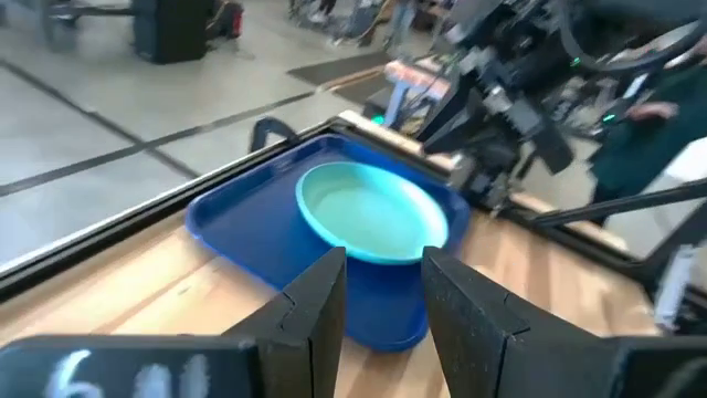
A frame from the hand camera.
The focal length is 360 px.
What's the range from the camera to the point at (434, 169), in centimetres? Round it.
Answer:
84
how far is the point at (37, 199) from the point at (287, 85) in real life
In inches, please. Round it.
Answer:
98
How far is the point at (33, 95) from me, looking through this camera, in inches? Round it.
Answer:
86
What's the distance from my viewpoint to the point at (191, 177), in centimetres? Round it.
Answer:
198
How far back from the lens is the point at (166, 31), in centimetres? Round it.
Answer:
307
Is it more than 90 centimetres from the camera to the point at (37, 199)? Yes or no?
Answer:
Yes.
